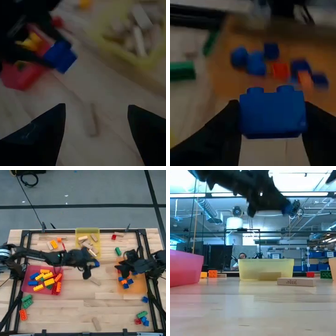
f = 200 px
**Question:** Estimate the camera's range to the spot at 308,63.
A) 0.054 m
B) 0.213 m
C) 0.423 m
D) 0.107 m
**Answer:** C

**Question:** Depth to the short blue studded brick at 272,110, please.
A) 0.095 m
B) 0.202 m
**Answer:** A

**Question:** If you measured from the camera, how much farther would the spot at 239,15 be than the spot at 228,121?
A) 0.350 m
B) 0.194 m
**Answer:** A

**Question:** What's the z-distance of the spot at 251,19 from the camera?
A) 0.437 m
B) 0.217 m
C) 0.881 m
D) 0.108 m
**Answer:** A

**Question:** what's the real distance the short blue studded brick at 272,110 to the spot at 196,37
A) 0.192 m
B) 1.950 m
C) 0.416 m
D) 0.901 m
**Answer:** C

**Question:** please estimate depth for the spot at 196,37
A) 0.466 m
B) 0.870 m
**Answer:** A

